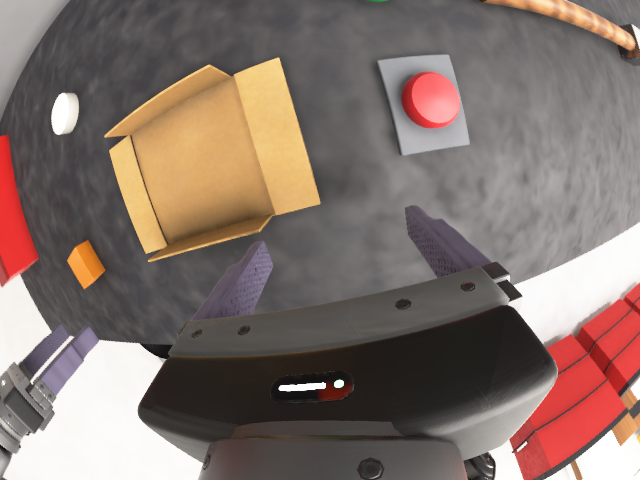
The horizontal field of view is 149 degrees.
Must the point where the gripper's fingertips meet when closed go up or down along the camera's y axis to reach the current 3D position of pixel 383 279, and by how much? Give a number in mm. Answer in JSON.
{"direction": "down", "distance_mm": 49}

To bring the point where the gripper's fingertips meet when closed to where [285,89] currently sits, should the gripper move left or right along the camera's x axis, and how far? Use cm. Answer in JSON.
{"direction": "left", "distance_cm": 4.6}

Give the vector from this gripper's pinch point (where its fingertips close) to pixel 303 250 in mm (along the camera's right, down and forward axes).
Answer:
(-31, 13, 89)

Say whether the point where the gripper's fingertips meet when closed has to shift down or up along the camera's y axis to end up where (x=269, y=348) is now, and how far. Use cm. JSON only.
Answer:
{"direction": "down", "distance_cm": 3.2}

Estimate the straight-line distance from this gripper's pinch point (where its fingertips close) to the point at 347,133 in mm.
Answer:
111

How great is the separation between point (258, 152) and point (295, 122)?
0.157 ft

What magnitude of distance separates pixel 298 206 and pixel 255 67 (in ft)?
0.504

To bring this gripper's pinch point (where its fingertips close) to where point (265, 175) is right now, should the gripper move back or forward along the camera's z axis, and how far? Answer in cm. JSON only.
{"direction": "forward", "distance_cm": 5.2}

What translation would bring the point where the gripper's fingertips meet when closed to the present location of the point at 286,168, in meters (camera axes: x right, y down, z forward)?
(-0.046, -0.070, 0.049)

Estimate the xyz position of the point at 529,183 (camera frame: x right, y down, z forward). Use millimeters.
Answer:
(265, -71, 221)

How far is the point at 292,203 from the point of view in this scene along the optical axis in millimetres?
248

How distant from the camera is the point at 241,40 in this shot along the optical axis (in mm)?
186

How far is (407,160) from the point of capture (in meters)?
0.228

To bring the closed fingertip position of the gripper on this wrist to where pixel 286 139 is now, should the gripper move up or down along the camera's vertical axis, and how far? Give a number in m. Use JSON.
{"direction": "up", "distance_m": 0.097}

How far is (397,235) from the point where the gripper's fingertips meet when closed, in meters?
0.105

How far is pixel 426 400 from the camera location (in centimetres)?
3.6

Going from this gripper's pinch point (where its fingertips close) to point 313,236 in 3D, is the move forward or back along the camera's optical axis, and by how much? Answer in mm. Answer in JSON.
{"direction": "forward", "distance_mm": 81}

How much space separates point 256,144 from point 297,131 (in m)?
0.043

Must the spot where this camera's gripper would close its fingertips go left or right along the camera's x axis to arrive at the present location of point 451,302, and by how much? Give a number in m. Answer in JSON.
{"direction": "right", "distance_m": 0.024}

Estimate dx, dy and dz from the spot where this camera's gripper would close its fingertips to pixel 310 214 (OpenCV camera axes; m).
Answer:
(-0.022, -0.026, 0.072)
